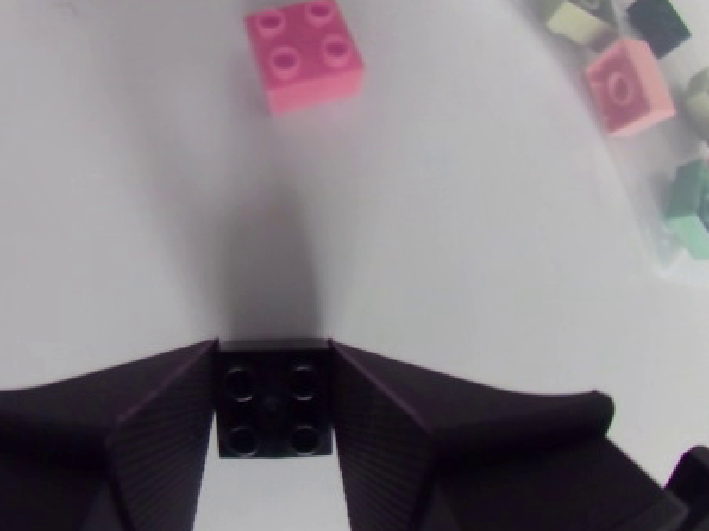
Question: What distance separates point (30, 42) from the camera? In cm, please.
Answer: Roughly 10.8 cm.

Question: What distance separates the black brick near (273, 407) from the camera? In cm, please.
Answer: Roughly 10.3 cm.

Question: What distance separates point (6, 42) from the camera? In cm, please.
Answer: Roughly 10.6 cm.

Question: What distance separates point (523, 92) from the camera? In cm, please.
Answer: Roughly 13.5 cm.

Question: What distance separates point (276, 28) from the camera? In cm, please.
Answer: Roughly 10.1 cm.

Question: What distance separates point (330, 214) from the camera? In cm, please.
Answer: Roughly 12.2 cm.

